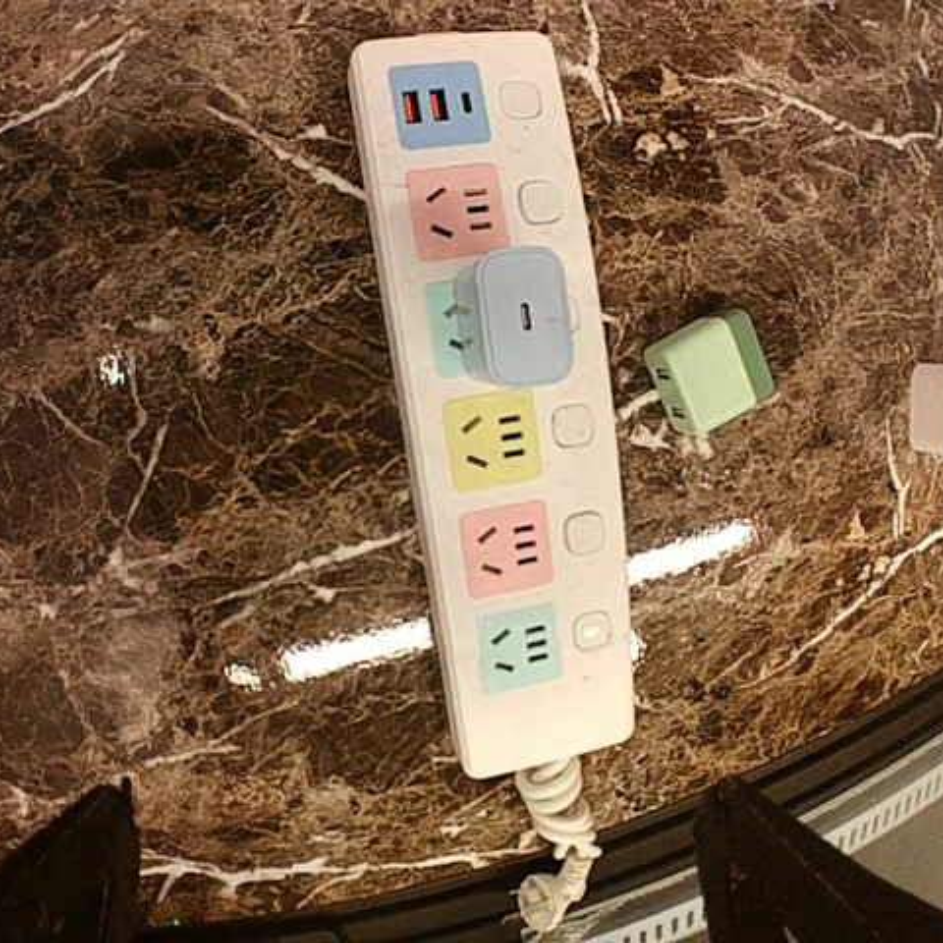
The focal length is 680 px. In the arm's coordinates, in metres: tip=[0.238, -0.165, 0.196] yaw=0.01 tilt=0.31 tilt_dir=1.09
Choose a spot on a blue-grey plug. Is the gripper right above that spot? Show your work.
Blue-grey plug: at (515, 303)
Going straight down, the gripper lands at: (354, 540)
Offset right in the picture ≈ 0.046 m
Offset up in the picture ≈ 0.089 m
Picture right, in the arm's axes = (cos(yaw), sin(yaw)) = (cos(0.01), sin(0.01)) = (1.000, 0.010)
Picture up, in the arm's axes = (-sin(yaw), cos(yaw)) = (-0.010, 1.000)
Move = offset right × picture right + offset up × picture up = 0.046 × (1.000, 0.010) + 0.089 × (-0.010, 1.000) = (0.045, 0.089) m
New position = tip + move = (0.238, -0.165) + (0.045, 0.089) = (0.283, -0.076) m
Length of the move = √(0.045² + 0.089²) = 0.100 m
Lined up (within 0.02 m)? 0.100 ≥ 0.02, so no
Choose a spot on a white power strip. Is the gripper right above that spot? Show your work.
White power strip: at (462, 128)
Going straight down, the gripper lands at: (354, 540)
Offset right in the picture ≈ 0.041 m
Offset up in the picture ≈ 0.159 m
Picture right, in the arm's axes = (cos(yaw), sin(yaw)) = (cos(0.01), sin(0.01)) = (1.000, 0.010)
Picture up, in the arm's axes = (-sin(yaw), cos(yaw)) = (-0.010, 1.000)
Move = offset right × picture right + offset up × picture up = 0.041 × (1.000, 0.010) + 0.159 × (-0.010, 1.000) = (0.039, 0.159) m
New position = tip + move = (0.238, -0.165) + (0.039, 0.159) = (0.277, -0.006) m
Length of the move = √(0.039² + 0.159²) = 0.164 m
Lined up (within 0.02 m)? 0.164 ≥ 0.02, so no
